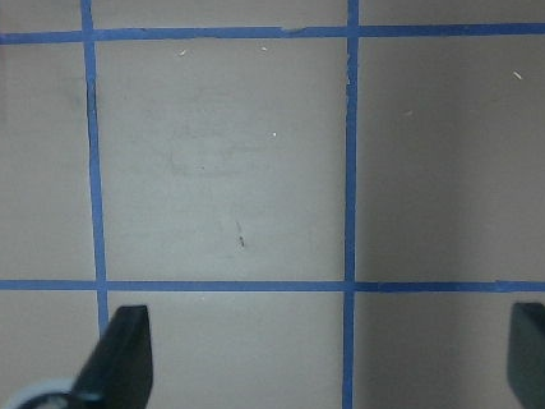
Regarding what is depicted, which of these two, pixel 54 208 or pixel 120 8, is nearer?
pixel 120 8

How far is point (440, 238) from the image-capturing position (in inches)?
22.04

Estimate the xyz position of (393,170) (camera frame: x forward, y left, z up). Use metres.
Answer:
(0.549, -0.112, 0.031)

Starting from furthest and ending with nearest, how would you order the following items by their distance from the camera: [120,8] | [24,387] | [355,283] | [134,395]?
[24,387] > [355,283] > [120,8] > [134,395]

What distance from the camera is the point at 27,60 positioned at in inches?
21.55

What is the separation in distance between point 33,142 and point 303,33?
271mm

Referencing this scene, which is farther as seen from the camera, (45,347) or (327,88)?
(45,347)

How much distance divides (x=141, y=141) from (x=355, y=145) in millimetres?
199

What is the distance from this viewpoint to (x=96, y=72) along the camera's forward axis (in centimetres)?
54.6

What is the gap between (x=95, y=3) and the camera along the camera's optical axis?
0.533 meters

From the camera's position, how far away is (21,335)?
60.6 cm

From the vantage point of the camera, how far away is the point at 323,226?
564 mm

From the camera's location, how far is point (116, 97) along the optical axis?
0.550 m

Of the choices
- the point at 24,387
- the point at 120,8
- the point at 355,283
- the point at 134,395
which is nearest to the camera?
the point at 134,395

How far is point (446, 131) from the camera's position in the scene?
1.767 feet

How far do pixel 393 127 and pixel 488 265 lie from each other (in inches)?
6.27

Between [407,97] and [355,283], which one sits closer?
[407,97]

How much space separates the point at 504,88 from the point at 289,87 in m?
0.194

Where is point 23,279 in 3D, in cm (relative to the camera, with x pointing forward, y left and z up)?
(59.3, 24.3, -7.2)

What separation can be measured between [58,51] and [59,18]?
3.0 cm

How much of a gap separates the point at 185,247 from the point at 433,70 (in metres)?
0.282

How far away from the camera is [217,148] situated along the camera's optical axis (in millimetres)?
554

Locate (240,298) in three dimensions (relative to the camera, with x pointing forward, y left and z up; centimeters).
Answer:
(58.4, 3.1, -9.0)
